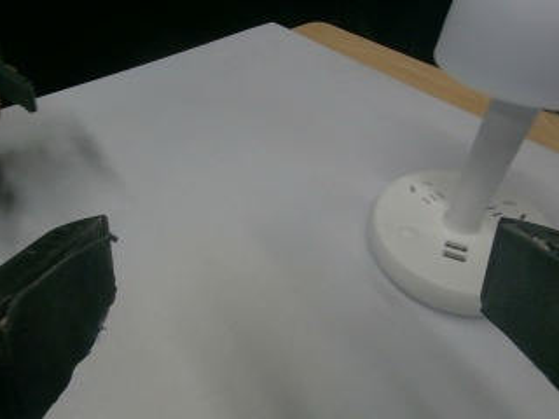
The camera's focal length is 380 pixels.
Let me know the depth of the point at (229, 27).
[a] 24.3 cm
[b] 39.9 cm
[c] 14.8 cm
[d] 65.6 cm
d
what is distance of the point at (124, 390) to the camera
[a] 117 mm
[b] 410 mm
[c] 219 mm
c
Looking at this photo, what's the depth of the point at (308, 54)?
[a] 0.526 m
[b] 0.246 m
a
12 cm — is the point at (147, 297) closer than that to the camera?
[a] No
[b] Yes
a
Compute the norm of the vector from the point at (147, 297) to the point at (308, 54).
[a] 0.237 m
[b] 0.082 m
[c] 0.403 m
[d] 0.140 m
c
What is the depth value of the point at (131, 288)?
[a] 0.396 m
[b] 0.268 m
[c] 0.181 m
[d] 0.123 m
b
